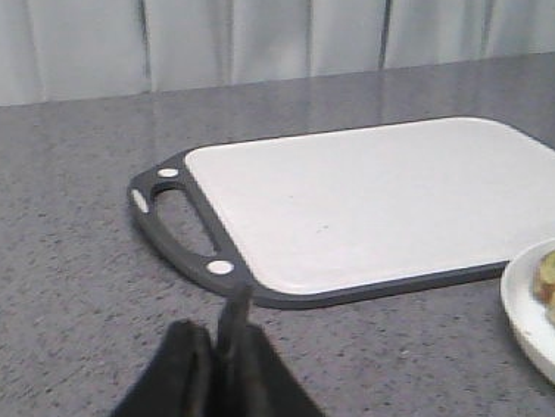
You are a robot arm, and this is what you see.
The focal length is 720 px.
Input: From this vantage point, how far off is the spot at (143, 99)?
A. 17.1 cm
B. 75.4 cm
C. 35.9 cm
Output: B.
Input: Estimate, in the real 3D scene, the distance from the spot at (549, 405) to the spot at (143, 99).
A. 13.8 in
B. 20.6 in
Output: B.
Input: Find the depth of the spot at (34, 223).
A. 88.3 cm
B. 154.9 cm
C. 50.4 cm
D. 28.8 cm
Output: C.
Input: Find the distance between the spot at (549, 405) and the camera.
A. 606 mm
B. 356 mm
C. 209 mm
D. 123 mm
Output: B.
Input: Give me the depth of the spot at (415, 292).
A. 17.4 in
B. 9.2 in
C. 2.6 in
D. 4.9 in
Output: A.
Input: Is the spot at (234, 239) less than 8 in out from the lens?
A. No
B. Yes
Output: A.
